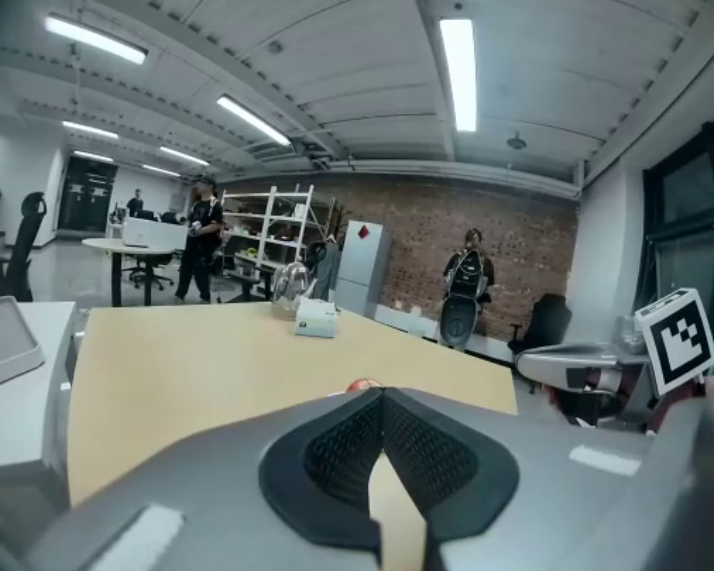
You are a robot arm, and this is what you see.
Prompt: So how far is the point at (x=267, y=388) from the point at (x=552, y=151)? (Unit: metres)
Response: 3.285 m

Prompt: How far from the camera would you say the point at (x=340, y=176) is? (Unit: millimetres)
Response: 3652 mm

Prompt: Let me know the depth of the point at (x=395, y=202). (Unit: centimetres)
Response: 321.7 cm

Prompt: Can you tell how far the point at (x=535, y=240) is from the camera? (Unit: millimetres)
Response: 2312 mm

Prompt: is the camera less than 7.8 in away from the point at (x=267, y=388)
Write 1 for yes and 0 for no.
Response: 0

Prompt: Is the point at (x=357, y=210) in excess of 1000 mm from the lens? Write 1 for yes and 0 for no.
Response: 1

